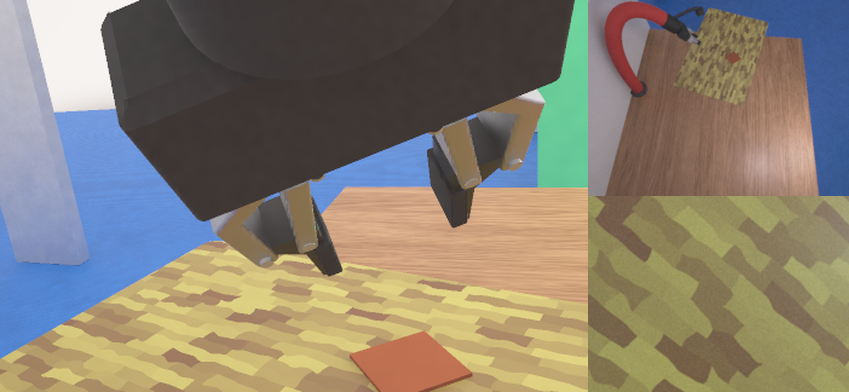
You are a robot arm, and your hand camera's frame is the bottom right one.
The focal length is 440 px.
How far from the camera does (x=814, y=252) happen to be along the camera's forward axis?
319 mm

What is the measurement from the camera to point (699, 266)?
12.19 inches

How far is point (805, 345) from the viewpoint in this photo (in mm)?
315

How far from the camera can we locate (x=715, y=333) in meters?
0.309
